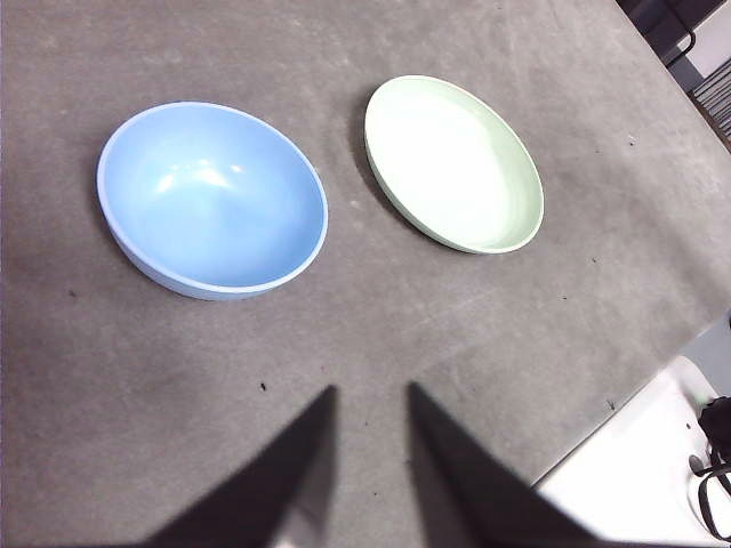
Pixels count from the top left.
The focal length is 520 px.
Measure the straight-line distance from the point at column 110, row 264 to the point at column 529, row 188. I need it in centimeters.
My estimate is 39.1 centimeters.

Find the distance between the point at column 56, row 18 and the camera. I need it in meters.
Around 0.381 meters.

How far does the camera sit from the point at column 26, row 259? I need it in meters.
Roughly 0.300 meters.

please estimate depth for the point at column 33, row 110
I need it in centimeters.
Approximately 34.2 centimeters.

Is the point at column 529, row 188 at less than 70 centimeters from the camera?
yes

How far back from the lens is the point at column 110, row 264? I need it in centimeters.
Looks like 32.0 centimeters.

